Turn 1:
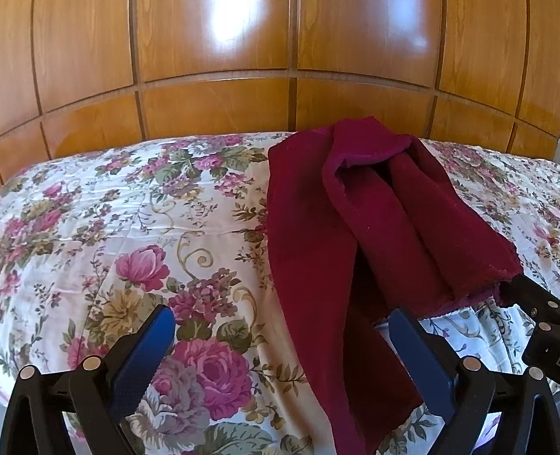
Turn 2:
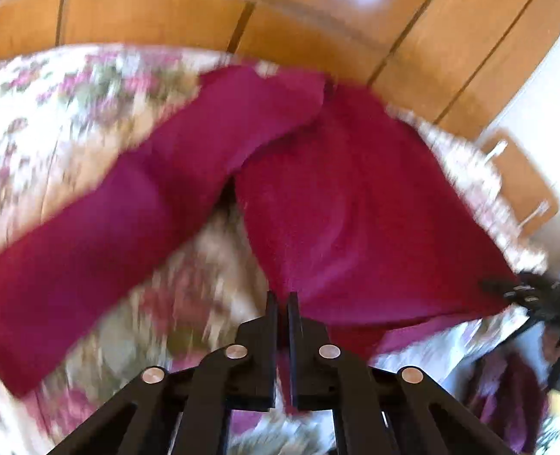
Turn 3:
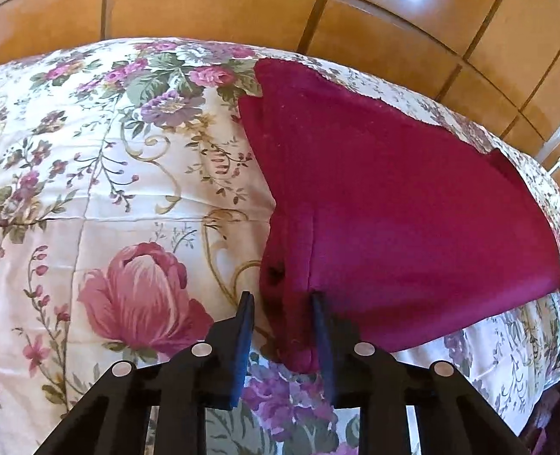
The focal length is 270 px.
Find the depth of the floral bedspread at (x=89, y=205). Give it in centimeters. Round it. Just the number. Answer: 13
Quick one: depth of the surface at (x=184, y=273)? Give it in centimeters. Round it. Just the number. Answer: 13
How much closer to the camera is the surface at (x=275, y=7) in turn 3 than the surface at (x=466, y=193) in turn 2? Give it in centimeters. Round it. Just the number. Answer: 25
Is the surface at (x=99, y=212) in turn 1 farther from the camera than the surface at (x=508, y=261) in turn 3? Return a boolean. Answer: True
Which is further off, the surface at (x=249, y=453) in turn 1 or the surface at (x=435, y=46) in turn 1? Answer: surface at (x=435, y=46) in turn 1
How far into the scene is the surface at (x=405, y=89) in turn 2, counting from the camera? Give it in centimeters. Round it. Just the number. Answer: 71
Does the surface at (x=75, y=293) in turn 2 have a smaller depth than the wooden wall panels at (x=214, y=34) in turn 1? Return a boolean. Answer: True
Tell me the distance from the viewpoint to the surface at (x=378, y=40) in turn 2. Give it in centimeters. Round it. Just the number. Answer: 55
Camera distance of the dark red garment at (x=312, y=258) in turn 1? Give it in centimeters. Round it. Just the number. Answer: 20
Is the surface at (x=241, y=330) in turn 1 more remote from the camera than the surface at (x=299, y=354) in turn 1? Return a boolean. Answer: True
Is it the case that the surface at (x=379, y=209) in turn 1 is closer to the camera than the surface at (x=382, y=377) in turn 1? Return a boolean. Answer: False
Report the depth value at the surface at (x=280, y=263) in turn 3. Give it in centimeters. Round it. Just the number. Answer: 13
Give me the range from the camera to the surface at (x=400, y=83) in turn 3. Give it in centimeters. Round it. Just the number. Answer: 52
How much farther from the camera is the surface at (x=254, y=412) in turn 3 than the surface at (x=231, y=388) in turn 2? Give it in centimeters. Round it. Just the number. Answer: 3
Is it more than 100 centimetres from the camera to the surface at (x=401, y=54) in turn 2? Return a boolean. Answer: False
